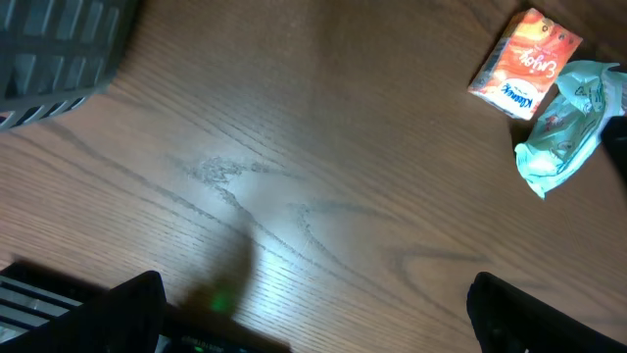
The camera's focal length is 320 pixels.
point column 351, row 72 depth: 0.282 m
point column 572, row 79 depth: 0.263 m
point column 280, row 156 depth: 0.302 m
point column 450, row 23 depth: 0.273 m
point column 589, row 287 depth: 0.353 m
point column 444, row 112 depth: 0.295 m
